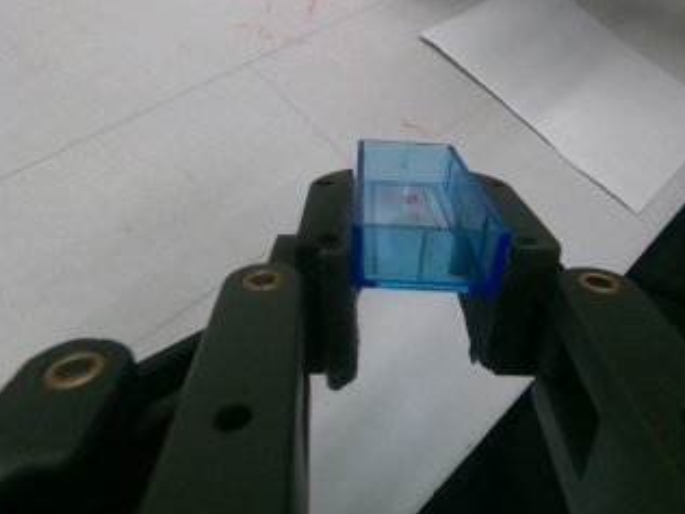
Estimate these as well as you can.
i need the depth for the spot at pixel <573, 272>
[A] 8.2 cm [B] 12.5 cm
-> [A] 8.2 cm
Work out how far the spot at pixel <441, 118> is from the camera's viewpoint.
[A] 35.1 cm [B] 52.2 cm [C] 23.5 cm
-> [C] 23.5 cm
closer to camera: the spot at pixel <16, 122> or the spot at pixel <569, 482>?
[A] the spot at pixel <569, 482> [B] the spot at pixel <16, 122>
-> [A] the spot at pixel <569, 482>
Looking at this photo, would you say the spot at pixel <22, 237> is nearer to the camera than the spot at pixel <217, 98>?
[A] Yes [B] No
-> [A] Yes
